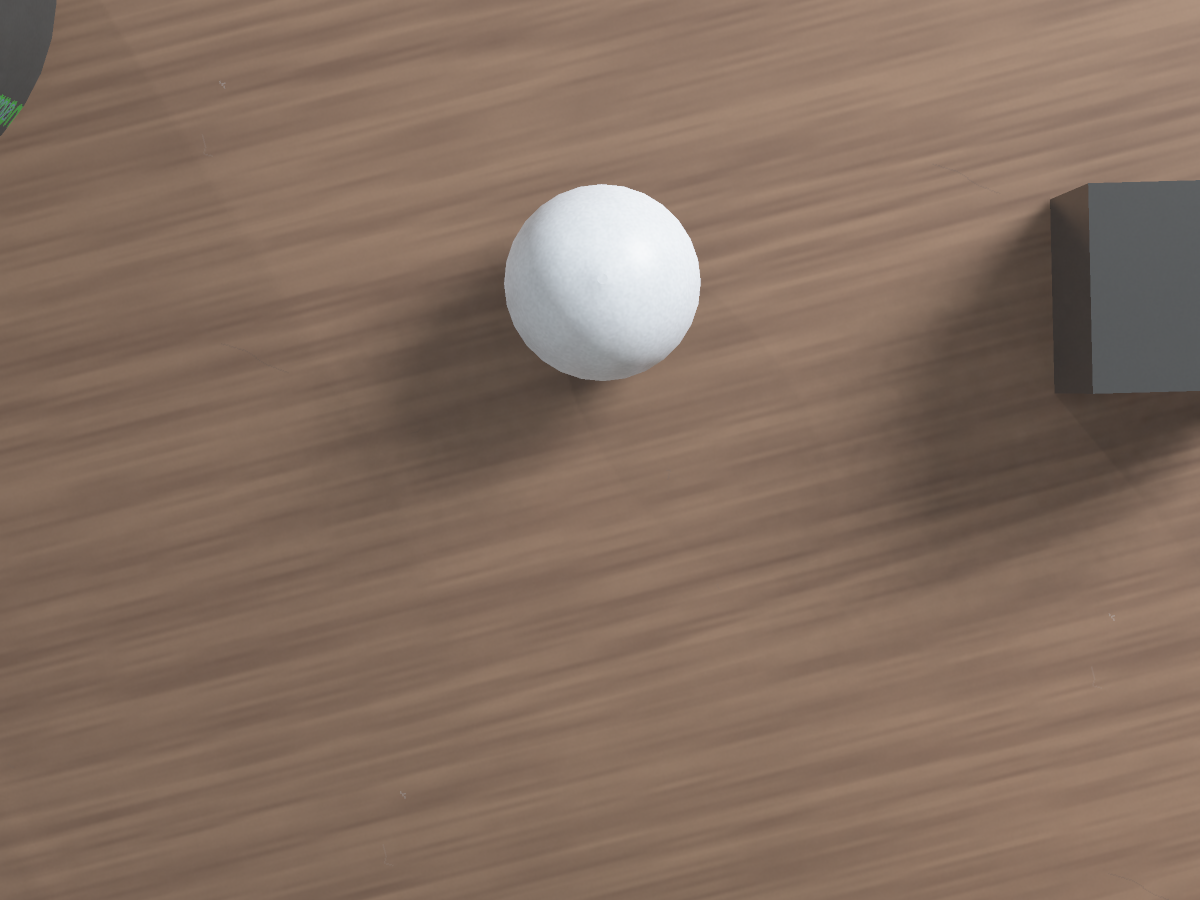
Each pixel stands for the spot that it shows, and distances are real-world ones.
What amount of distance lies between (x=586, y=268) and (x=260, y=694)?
0.12 m

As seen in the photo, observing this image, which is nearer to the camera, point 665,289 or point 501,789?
point 665,289

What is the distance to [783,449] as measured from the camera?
52.4cm

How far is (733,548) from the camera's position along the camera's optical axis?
0.53 metres

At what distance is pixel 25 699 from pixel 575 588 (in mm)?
119

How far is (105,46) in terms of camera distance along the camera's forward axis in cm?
52.2

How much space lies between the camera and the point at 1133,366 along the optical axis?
483 millimetres

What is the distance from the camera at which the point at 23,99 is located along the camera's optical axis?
1.686ft

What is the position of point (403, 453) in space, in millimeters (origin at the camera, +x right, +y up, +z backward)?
(-42, -1, -525)

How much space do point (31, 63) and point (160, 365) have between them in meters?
0.07

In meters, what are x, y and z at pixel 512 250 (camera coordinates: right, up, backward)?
(-0.018, 0.040, -0.499)

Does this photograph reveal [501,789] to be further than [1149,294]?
Yes

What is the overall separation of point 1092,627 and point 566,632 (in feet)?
0.36

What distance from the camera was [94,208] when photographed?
0.52m

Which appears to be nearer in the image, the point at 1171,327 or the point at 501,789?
the point at 1171,327

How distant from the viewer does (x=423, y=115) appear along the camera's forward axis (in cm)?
52.3

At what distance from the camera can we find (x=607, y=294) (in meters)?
0.48

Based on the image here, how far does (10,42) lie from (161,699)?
0.14 meters

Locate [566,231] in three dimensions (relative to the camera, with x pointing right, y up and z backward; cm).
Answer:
(-0.7, 4.3, -48.7)

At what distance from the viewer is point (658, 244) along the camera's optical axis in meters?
0.49

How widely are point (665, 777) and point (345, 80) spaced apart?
0.532ft
